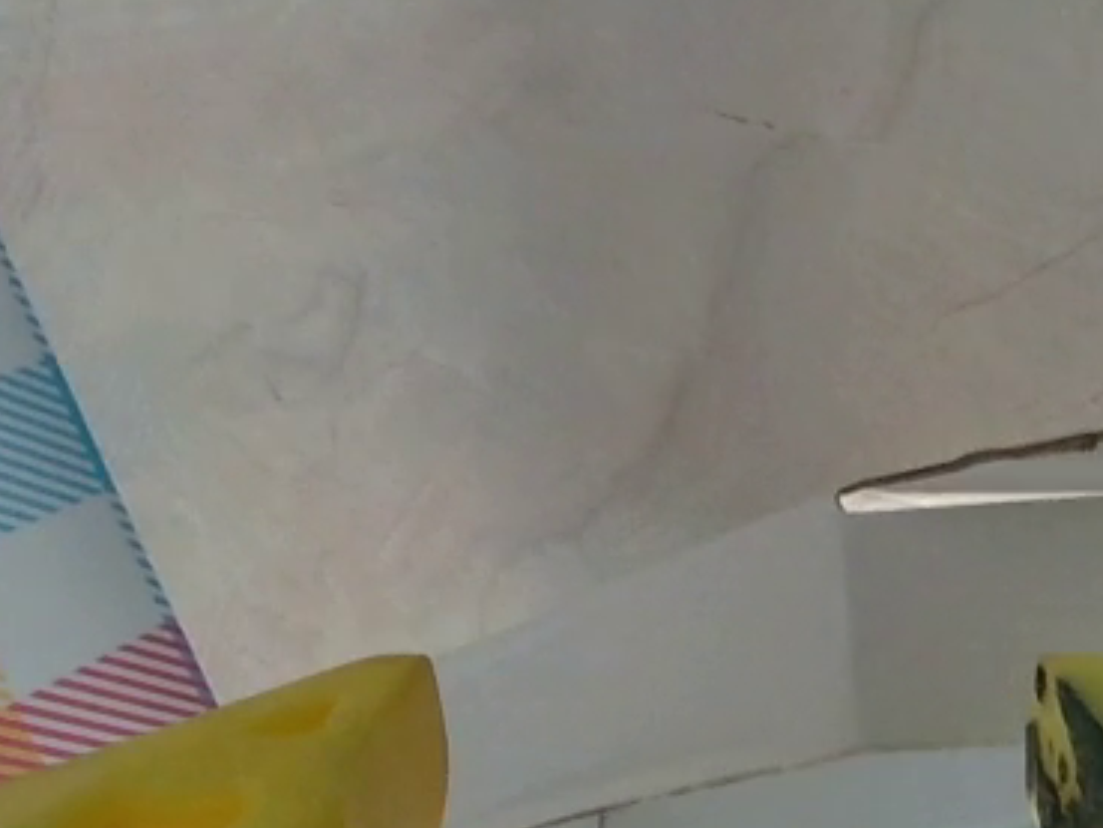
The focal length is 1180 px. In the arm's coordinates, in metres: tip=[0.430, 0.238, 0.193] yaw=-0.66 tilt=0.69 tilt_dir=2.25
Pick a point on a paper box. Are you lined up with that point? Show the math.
Paper box: pixel (748, 754)
Where the gripper would land if lowered vertically: (967, 516)
Offset right in the picture ≈ -0.010 m
Offset up in the picture ≈ -0.021 m
Picture right, in the arm's axes = (cos(yaw), sin(yaw)) = (cos(-0.66), sin(-0.66)) = (0.790, -0.613)
Picture up, in the arm's axes = (-sin(yaw), cos(yaw)) = (0.613, 0.790)
Move = offset right · picture right + offset up · picture up = -0.010 · (0.790, -0.613) + (-0.021) · (0.613, 0.790) = (-0.021, -0.010) m
Target = tip + move = (0.430, 0.238) + (-0.021, -0.010) = (0.409, 0.228) m
Length of the move = √((-0.021)² + (-0.010)²) = 0.023 m
Lined up (within 0.02 m)? 0.023 ≥ 0.02, so no
